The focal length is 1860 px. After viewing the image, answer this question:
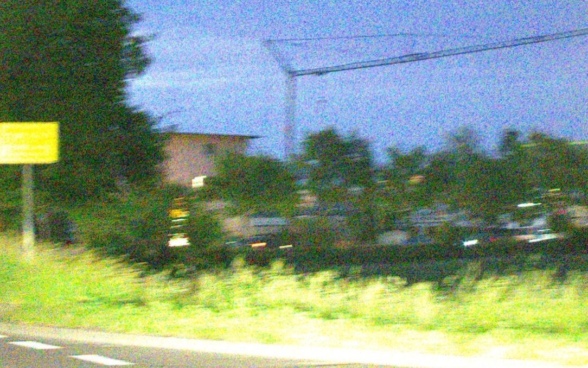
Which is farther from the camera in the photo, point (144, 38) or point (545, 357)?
point (144, 38)

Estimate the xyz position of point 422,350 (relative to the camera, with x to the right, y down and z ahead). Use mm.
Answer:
(1225, 1572, 17662)

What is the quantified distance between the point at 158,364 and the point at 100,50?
24163 millimetres

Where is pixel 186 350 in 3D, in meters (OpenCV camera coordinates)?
(-1.18, 1.83, 20.47)

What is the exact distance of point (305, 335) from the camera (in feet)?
62.7

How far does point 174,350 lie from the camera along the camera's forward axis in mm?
20549

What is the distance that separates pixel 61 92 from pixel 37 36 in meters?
4.63

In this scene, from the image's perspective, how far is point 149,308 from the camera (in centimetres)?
2280

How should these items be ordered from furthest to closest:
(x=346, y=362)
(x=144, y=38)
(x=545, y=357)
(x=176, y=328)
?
(x=144, y=38) > (x=176, y=328) > (x=346, y=362) > (x=545, y=357)

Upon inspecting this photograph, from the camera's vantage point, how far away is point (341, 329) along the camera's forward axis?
1918 cm

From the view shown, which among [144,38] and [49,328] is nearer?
[49,328]

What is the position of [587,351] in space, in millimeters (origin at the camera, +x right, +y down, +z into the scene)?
(2577, 1463, 16302)

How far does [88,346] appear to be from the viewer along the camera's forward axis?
21.8m

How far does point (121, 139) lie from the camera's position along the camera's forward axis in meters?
45.0

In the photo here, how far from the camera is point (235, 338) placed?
20.1m

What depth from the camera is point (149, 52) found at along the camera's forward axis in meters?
45.8

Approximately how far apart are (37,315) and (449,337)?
8681mm

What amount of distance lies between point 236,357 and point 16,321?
712 cm

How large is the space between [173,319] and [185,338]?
908mm

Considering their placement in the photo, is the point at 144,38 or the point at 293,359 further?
the point at 144,38

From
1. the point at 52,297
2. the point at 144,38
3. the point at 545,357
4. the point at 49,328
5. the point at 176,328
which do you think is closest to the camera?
the point at 545,357

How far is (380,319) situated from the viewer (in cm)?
2119

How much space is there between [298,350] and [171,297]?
6.92m
